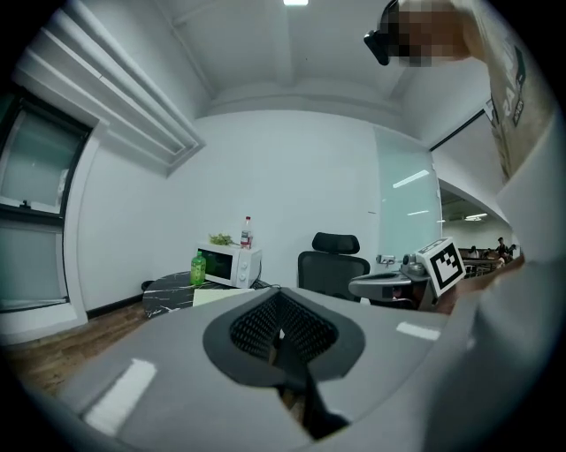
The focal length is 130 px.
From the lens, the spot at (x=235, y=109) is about 1.6 metres away.
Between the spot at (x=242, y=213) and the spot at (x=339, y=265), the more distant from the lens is the spot at (x=242, y=213).
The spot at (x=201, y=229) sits 1.3 metres from the camera.
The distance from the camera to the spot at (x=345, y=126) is 1.2 metres.
